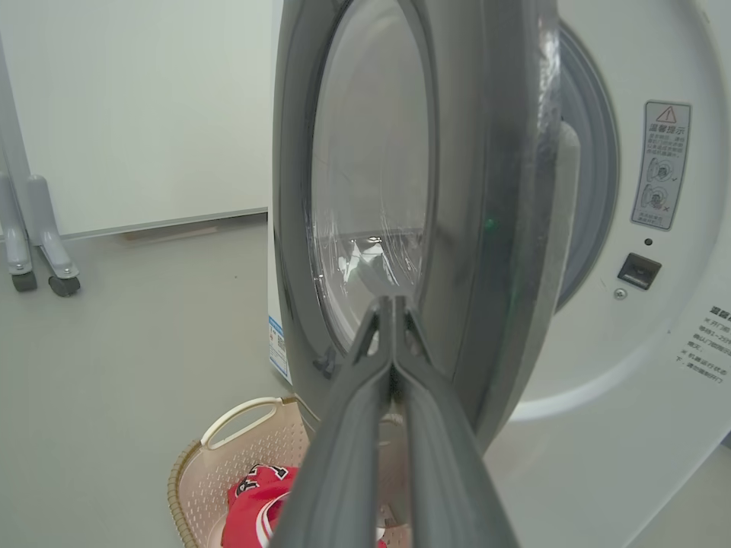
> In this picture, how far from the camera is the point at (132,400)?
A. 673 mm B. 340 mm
A
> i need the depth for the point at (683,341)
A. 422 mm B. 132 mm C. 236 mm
C
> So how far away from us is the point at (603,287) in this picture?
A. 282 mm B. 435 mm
A
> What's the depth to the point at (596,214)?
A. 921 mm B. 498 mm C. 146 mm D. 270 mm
D
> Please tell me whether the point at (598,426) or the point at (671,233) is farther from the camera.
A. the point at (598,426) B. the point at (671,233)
A
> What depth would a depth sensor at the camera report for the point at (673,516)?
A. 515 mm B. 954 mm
A
